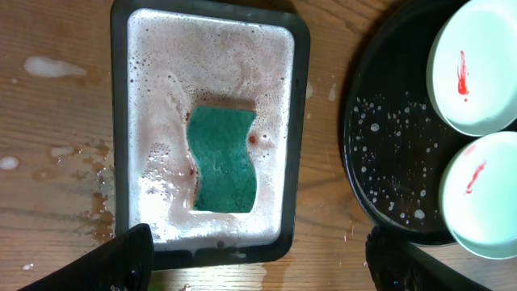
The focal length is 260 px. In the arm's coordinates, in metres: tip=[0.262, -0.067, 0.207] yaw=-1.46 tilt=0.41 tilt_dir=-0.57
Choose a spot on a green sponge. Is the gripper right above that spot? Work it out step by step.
Green sponge: at (218, 129)
Spot straight below the gripper: (213, 153)
Error right in the image ≈ 0.006 m
Error up in the image ≈ 0.025 m
Image right, in the arm's axes = (cos(yaw), sin(yaw)) = (cos(-1.46), sin(-1.46)) = (0.111, -0.994)
Image up, in the arm's axes = (-sin(yaw), cos(yaw)) = (0.994, 0.111)
Move = error right * image right + error up * image up = 0.006 * (0.111, -0.994) + 0.025 * (0.994, 0.111) = (0.026, -0.003) m
Goal = tip + move = (0.262, -0.067) + (0.026, -0.003) = (0.288, -0.070) m
Length of the move = sqrt(0.026^2 + (-0.003)^2) = 0.026 m
Lined up (within 0.02 m)? 0.026 >= 0.02, so no
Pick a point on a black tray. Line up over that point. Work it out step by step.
Black tray: at (208, 257)
Spot straight below the gripper: (213, 153)
Error right in the image ≈ -0.007 m
Error up in the image ≈ -0.122 m
Image right, in the arm's axes = (cos(yaw), sin(yaw)) = (cos(-1.46), sin(-1.46)) = (0.111, -0.994)
Image up, in the arm's axes = (-sin(yaw), cos(yaw)) = (0.994, 0.111)
Move = error right * image right + error up * image up = -0.007 * (0.111, -0.994) + (-0.122) * (0.994, 0.111) = (-0.122, -0.007) m
Goal = tip + move = (0.262, -0.067) + (-0.122, -0.007) = (0.140, -0.074) m
Length of the move = sqrt((-0.122)^2 + (-0.007)^2) = 0.122 m
Already lined up (within 0.02 m)? 0.122 >= 0.02, so no
